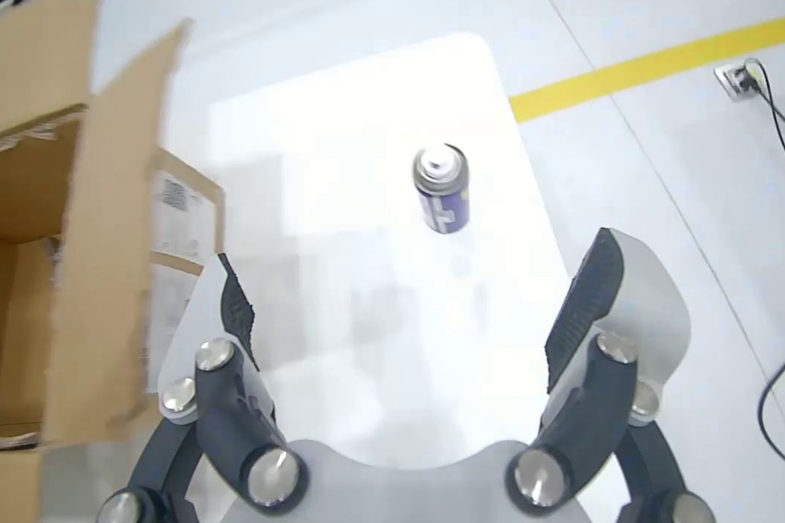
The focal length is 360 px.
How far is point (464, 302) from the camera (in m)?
0.327
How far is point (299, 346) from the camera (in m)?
0.337
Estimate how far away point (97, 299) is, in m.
0.198
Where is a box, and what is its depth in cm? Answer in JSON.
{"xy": [26, 241], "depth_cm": 41.6}
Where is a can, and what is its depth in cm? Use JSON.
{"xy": [441, 192], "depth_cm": 26.9}
